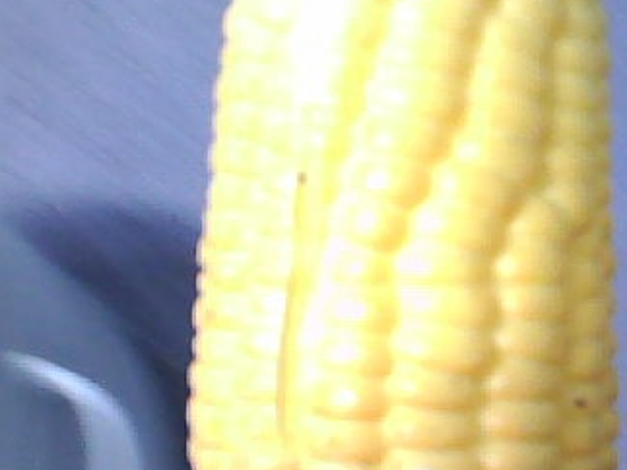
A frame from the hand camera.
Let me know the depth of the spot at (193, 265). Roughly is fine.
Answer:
41 centimeters
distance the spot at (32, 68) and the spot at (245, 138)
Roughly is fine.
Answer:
43 centimeters
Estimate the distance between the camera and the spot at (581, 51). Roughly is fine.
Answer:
9 centimeters
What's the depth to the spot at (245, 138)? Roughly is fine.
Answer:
9 centimeters
